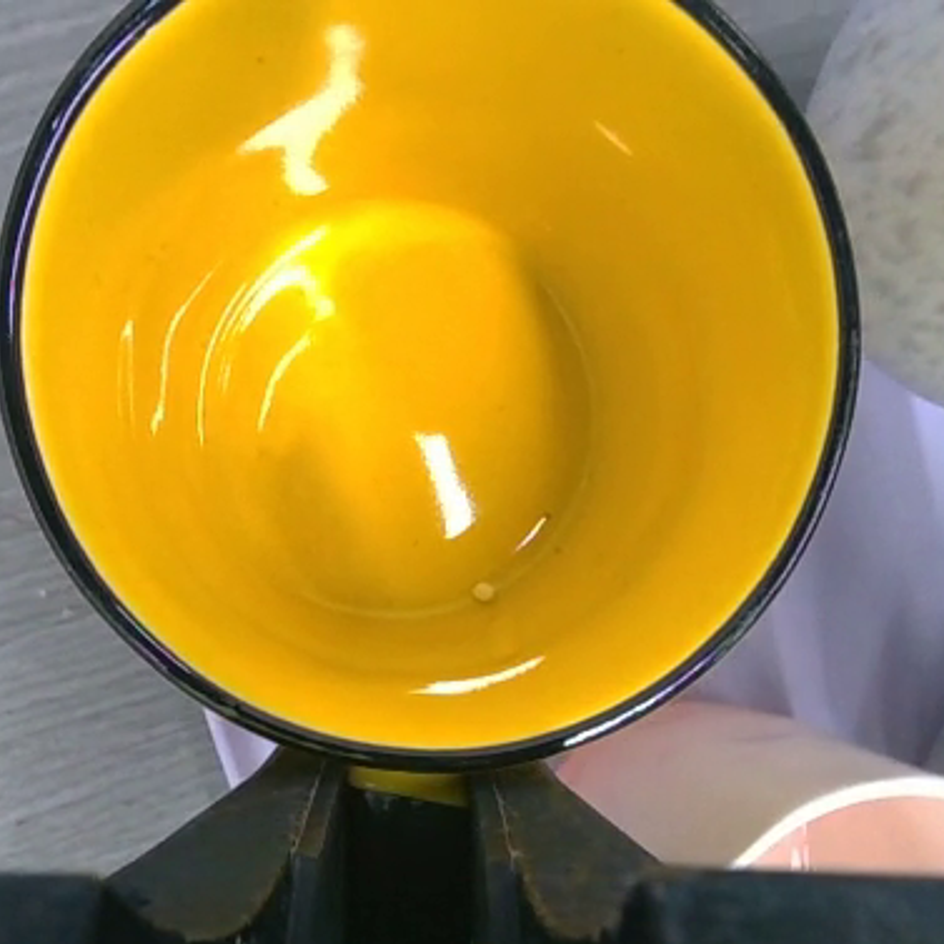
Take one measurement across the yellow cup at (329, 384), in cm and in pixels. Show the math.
Actual span ≈ 8.5 cm
Opposite edges: (1, 384), (852, 384)
Span in pixels = 852 − 1 = 851 px
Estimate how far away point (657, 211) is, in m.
0.12
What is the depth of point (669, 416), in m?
0.12
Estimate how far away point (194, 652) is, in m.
0.10
